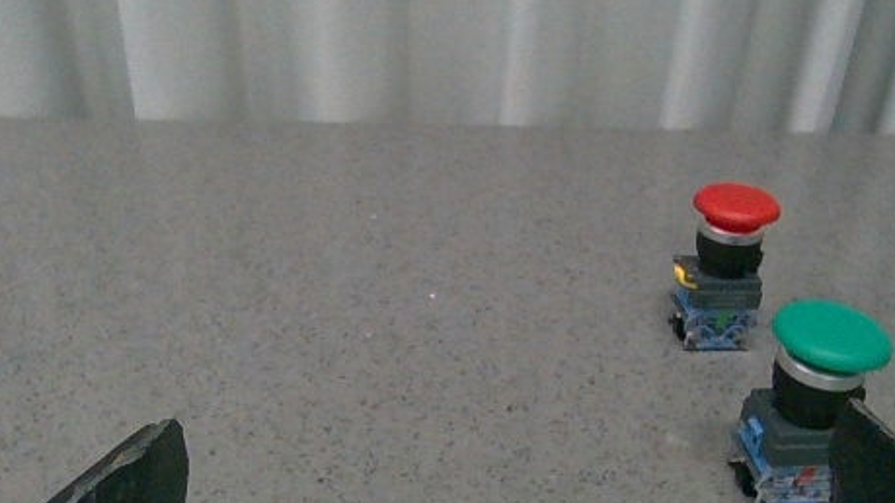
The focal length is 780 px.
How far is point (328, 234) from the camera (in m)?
0.499
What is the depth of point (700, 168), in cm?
61.6
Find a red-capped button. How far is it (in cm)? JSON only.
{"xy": [732, 205], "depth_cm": 35.9}
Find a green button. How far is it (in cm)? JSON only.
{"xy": [837, 340], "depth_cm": 26.8}
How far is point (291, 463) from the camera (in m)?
0.318
